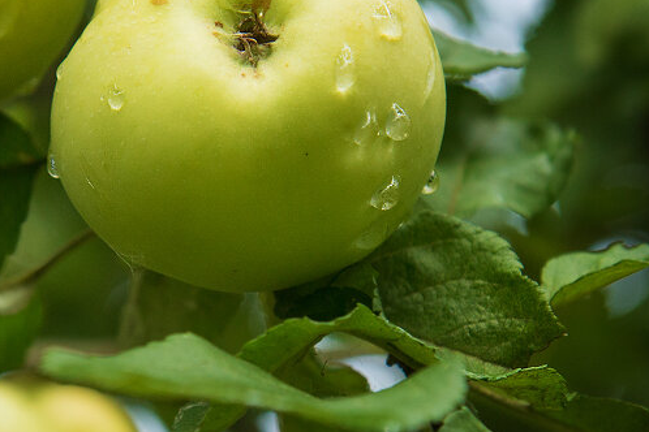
* **the green leaf at column 257, row 384 camera range:** 28.0 centimetres.
* **camera-to-apple at column 248, row 102 distance:** 30.4 centimetres.
* **the surface at column 209, row 207 distance from lens:** 30.7 centimetres.
